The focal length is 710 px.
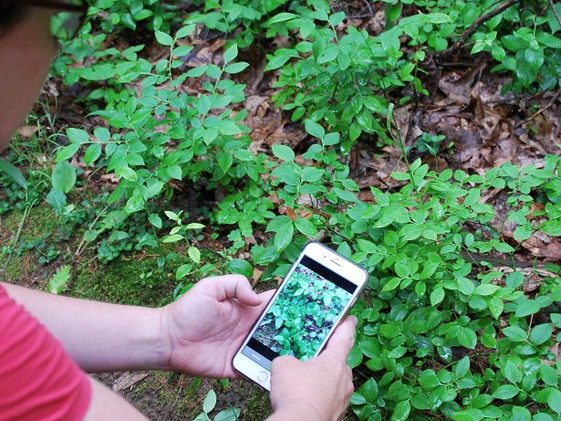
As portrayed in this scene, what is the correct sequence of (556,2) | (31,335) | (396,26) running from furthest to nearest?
(556,2) → (396,26) → (31,335)

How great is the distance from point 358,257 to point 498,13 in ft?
5.81

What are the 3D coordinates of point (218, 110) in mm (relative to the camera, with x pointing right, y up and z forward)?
(-318, 509, 3593)

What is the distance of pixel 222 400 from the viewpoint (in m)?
2.47

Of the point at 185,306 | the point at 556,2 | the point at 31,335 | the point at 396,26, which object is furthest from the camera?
the point at 556,2

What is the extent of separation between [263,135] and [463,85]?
1072mm

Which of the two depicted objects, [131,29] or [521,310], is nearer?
[521,310]

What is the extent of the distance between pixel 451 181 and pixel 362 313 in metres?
1.21

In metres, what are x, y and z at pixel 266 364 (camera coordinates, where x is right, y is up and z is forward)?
(-0.04, -0.45, 2.08)

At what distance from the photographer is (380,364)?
2.34m

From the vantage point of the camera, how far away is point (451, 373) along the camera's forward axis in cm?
229

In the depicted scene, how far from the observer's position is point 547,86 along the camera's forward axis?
3.60m

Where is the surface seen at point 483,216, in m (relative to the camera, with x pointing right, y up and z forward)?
(0.73, -0.02, 2.63)

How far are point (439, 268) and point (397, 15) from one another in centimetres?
155

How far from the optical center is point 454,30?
3607 millimetres

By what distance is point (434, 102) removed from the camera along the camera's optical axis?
3652 mm

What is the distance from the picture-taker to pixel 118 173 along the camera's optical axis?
268 centimetres

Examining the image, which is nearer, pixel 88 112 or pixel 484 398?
pixel 484 398

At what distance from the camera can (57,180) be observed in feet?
9.34

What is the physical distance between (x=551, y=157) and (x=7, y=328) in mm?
2160

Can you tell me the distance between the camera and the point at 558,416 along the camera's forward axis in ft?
6.97

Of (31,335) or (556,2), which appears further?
(556,2)

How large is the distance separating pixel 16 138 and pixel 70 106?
1.27 feet
